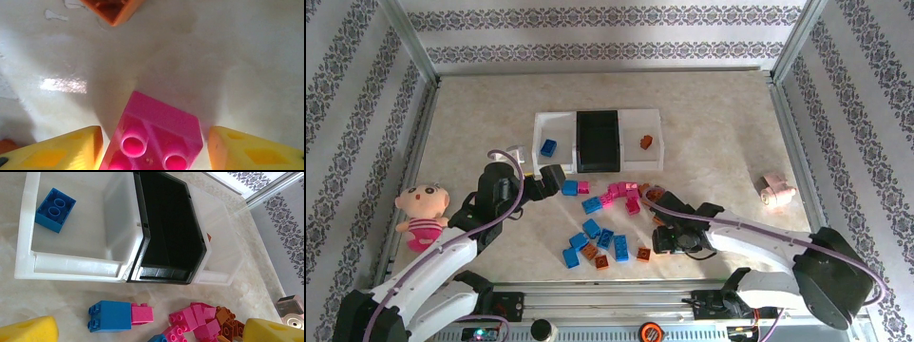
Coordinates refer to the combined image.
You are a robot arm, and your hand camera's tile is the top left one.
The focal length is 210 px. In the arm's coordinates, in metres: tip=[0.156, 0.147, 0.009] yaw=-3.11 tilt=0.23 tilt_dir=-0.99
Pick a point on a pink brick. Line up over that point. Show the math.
Pink brick: pixel (154, 140)
Spot straight below the gripper: (155, 136)
Gap right in the image ≈ 0.001 m
Gap up in the image ≈ 0.009 m
Image right, in the arm's axes = (cos(yaw), sin(yaw)) = (cos(-3.11), sin(-3.11)) = (-1.000, -0.032)
Image up, in the arm's axes = (-sin(yaw), cos(yaw)) = (0.032, -1.000)
Move = gap right · image right + gap up · image up = 0.001 · (-1.000, -0.032) + 0.009 · (0.032, -1.000) = (-0.001, -0.009) m
Target = tip + move = (0.156, 0.147) + (-0.001, -0.009) = (0.155, 0.138) m
Length of the move = √((-0.001)² + (-0.009)²) = 0.009 m
Lined up already (within 0.02 m)? 0.009 < 0.02, so yes
